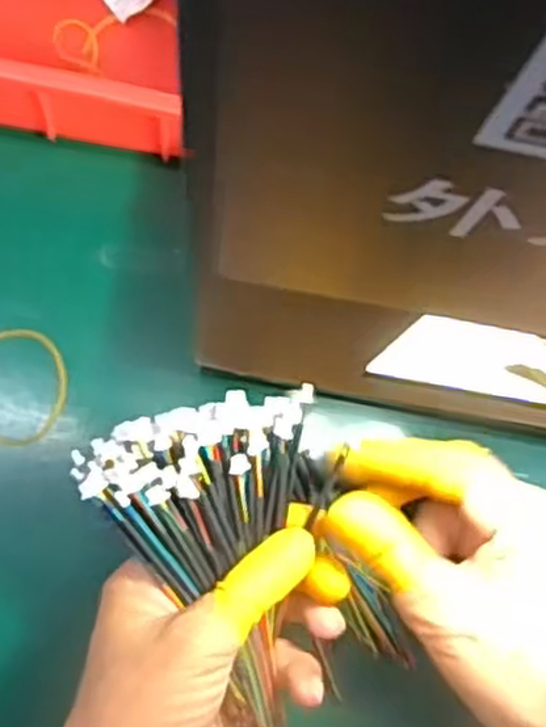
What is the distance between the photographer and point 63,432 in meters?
0.372

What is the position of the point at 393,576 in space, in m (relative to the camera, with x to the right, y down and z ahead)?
(0.040, 0.071, 0.295)

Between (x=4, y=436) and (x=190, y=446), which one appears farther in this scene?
(x=4, y=436)

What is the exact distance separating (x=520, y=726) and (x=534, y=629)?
3.1 cm

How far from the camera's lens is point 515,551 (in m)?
0.295

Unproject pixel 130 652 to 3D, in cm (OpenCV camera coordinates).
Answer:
(-4.7, 9.7, 29.7)

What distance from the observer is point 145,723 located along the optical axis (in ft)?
0.923

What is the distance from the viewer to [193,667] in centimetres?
28.6

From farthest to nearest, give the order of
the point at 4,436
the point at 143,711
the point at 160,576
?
the point at 4,436, the point at 160,576, the point at 143,711

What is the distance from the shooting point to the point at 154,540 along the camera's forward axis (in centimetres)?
31.1

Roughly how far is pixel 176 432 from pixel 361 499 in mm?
67

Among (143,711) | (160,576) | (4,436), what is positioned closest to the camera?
(143,711)

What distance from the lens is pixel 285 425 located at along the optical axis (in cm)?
31.1

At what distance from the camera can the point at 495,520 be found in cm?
29.9

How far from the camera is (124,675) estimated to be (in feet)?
0.962

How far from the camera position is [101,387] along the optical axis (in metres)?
0.378

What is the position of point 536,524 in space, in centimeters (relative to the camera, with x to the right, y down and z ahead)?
(8.8, 5.4, 29.6)

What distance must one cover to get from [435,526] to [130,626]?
121mm

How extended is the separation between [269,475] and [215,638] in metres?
0.059

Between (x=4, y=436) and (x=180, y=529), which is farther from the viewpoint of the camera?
(x=4, y=436)

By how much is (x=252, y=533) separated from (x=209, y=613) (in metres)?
0.035

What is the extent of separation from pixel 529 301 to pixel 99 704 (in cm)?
22.3
